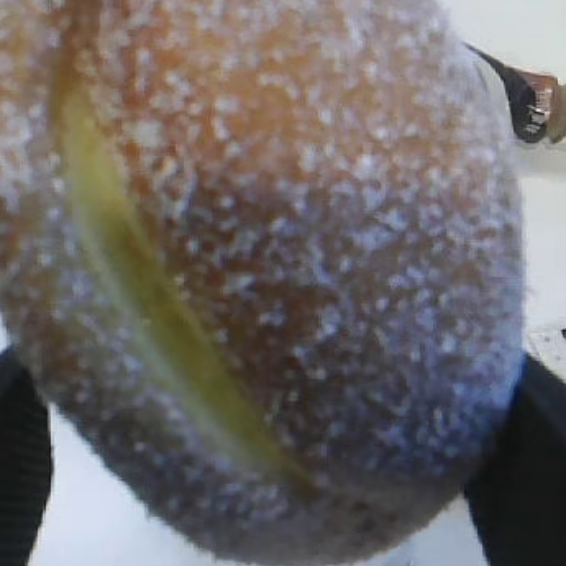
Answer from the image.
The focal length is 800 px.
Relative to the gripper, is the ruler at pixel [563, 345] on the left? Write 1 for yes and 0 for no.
0
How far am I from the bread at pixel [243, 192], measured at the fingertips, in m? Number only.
0.051
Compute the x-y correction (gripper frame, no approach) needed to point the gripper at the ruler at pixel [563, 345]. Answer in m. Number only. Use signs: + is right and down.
0.152, 0.152
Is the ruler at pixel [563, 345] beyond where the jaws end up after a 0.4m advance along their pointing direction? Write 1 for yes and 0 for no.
0
